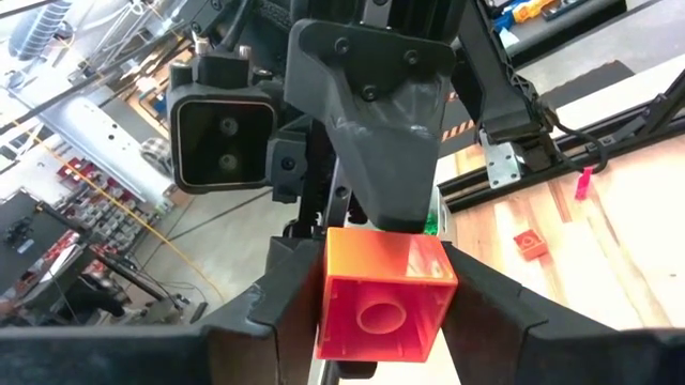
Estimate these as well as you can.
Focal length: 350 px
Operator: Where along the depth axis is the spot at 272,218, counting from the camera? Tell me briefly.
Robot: Looks like 332.3 cm.
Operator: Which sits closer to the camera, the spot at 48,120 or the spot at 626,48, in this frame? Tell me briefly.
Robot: The spot at 626,48 is nearer the lens.
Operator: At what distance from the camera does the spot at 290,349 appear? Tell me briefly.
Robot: The camera is 6.6 cm from the spot at 290,349.
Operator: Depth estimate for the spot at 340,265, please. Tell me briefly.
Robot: Looks like 8.3 cm.
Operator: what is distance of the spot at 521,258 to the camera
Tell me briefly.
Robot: The depth is 48.9 cm.
